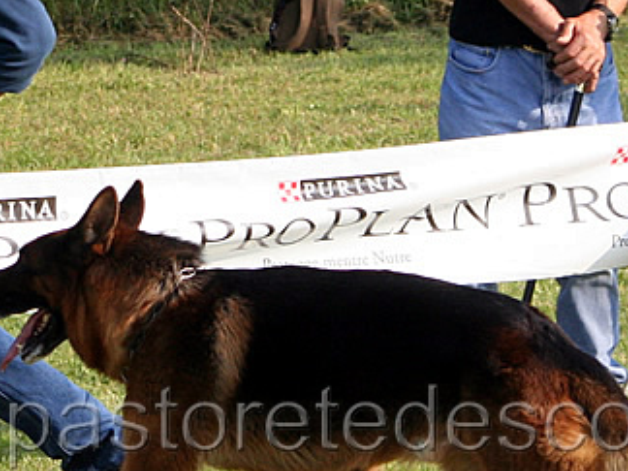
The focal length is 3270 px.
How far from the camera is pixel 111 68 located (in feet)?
88.5

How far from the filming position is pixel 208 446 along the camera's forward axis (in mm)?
8005

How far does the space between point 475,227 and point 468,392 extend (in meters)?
3.81

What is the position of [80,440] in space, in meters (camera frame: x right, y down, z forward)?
(-0.64, 0.56, 8.93)

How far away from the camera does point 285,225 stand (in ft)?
36.8

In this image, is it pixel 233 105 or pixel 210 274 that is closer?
pixel 210 274

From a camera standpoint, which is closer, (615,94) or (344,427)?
(344,427)

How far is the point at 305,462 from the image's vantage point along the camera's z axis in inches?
318

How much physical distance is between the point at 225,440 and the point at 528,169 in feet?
10.5

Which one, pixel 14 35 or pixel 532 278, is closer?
pixel 14 35

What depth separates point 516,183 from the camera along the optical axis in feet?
36.4

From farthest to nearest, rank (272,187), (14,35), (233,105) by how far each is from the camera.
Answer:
(233,105) → (272,187) → (14,35)

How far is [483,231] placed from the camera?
11367 millimetres

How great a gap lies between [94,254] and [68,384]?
852 mm

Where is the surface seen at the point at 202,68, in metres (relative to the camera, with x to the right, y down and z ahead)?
(-0.92, -1.38, 27.01)

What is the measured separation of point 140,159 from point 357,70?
6.32m

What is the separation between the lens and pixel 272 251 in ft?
37.0

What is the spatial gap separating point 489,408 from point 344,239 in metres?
3.79

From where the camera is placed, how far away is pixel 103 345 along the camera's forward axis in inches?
327

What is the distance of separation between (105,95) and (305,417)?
17.0 meters

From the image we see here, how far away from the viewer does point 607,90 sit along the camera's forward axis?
11390 mm

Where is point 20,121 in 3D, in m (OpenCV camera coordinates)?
(-2.08, -0.81, 23.07)

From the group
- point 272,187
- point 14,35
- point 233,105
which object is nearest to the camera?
point 14,35
